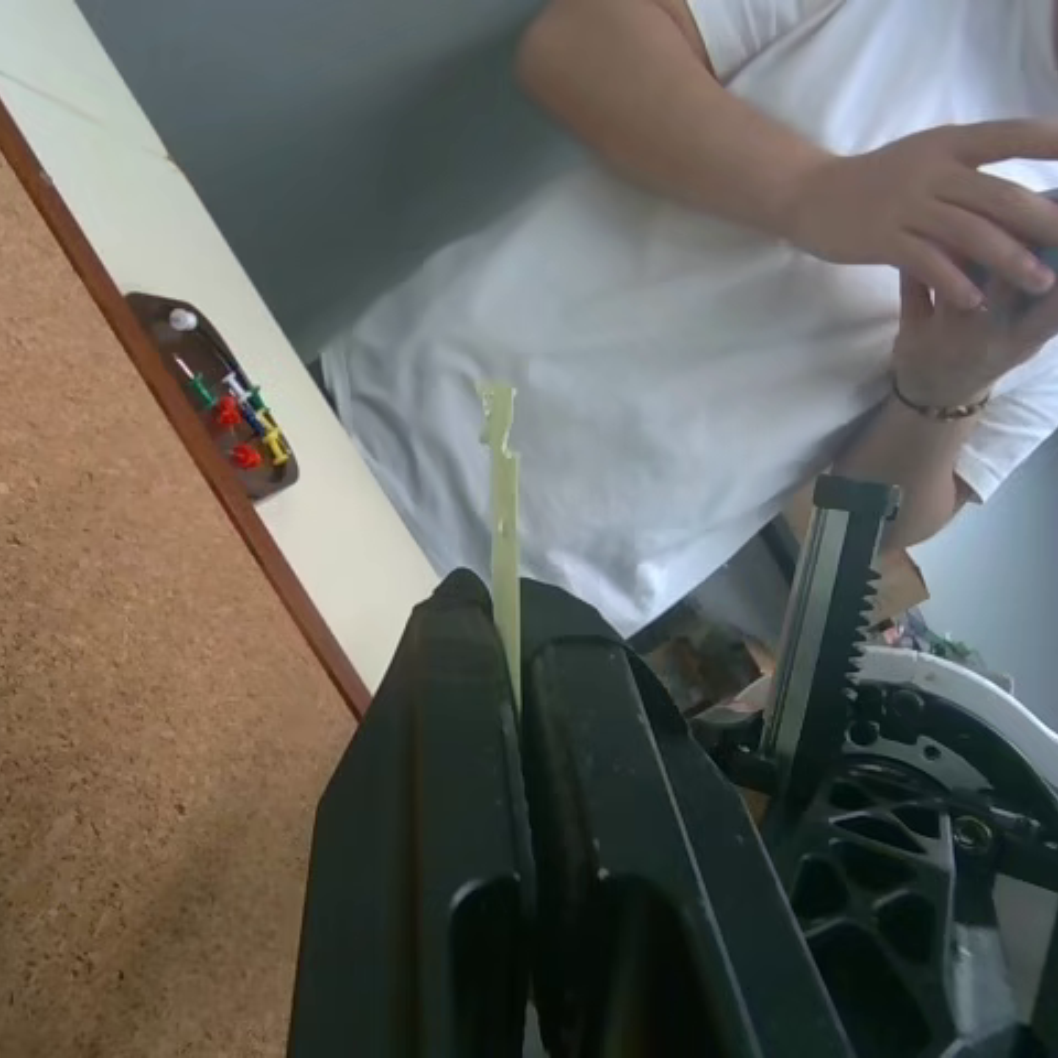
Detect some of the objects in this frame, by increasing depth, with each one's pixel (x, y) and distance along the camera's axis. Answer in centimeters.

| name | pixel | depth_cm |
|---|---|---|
| push pin | [228, 413] | 33.7 |
| brown tray | [243, 426] | 35.2 |

